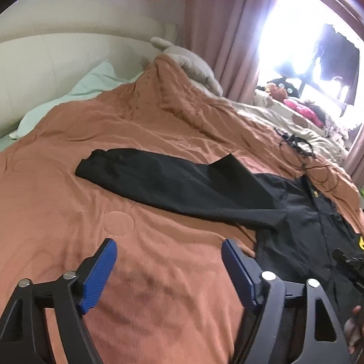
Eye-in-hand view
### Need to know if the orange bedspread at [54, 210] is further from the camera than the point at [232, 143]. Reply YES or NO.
NO

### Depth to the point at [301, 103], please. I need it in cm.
~137.6cm

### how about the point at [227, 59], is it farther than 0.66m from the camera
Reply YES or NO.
YES

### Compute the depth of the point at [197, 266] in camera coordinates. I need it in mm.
~241mm

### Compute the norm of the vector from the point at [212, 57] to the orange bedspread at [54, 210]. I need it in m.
~1.574m

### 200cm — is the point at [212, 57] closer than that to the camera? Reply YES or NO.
YES

